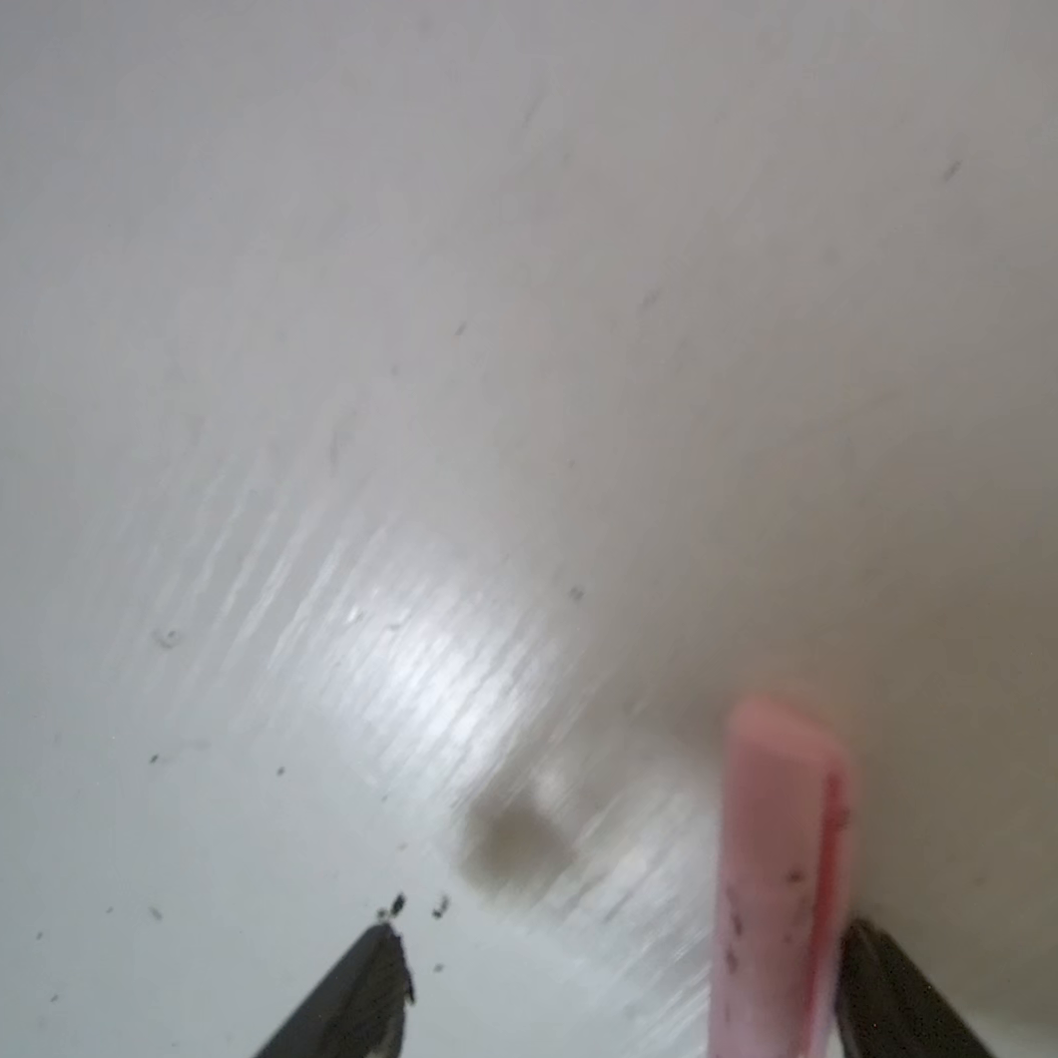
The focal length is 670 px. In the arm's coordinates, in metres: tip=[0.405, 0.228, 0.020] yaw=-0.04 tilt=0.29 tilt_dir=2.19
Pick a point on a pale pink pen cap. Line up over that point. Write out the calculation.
Pale pink pen cap: at (765, 929)
Where the gripper would land: (624, 909)
Offset right in the image: about 0.021 m
Offset up in the image: about 0.008 m, after correcting for the viewing angle (in raw pixels, the point is below the landing spot)
Image right, in the arm's axes = (cos(yaw), sin(yaw)) = (cos(-0.04), sin(-0.04)) = (0.999, -0.040)
Image up, in the arm's axes = (-sin(yaw), cos(yaw)) = (0.040, 0.999)
Move = offset right * image right + offset up * image up = 0.021 * (0.999, -0.040) + 0.008 * (0.040, 0.999) = (0.021, 0.007) m
New position = tip + move = (0.405, 0.228) + (0.021, 0.007) = (0.426, 0.235) m
Length of the move = sqrt(0.021^2 + 0.007^2) = 0.022 m
Lined up before moving (within 0.02 m)? 0.022 >= 0.02, so no
